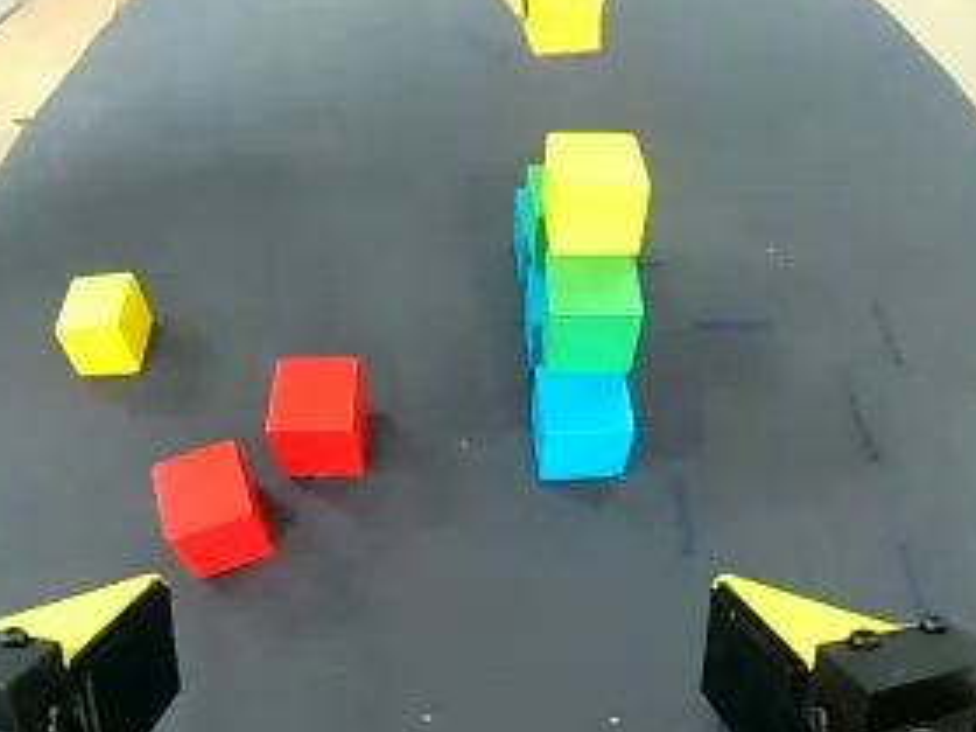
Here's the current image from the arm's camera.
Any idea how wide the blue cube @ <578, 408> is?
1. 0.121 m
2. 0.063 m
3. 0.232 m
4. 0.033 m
4
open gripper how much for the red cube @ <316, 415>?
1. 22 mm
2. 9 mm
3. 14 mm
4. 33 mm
4
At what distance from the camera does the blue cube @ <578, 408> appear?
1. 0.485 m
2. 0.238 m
2
